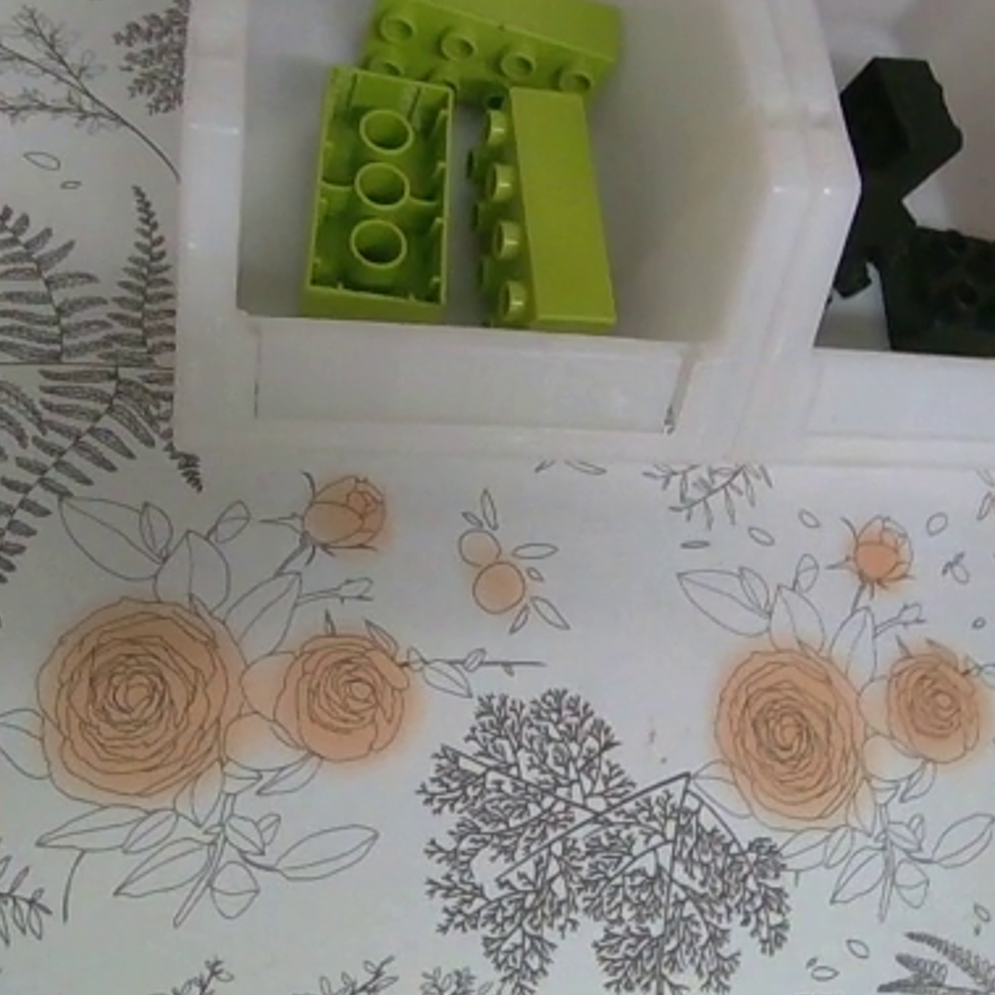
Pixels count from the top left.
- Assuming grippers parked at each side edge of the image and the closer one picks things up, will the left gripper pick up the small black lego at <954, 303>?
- no
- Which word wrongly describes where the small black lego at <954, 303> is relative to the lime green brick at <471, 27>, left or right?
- left
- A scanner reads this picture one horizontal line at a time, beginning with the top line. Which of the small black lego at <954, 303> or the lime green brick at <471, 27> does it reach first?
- the lime green brick
